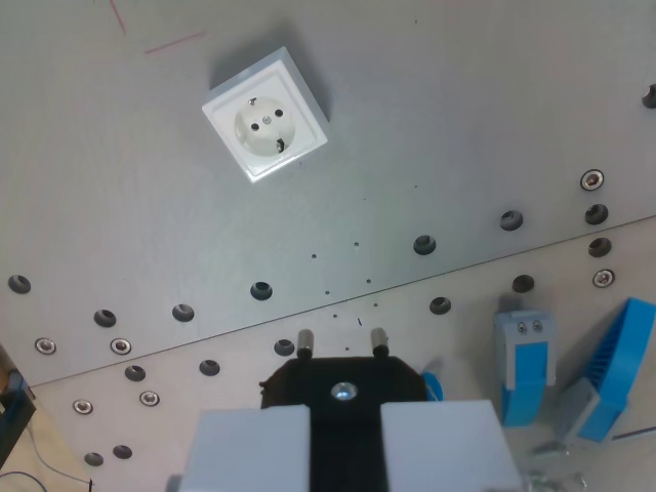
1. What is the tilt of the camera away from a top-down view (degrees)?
26 degrees
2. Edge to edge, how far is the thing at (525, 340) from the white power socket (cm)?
21.2 centimetres
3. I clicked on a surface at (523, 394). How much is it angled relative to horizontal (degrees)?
18 degrees
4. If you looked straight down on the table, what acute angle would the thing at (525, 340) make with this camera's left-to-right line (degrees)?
84 degrees
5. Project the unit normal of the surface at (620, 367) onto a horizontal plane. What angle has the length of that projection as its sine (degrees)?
22 degrees
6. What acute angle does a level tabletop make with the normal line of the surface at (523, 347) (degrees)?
84 degrees
